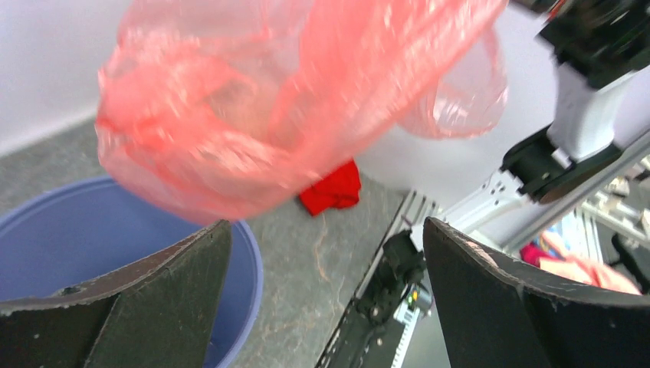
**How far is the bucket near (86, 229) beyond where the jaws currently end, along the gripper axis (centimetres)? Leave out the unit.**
11.5

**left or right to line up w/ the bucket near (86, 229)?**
left

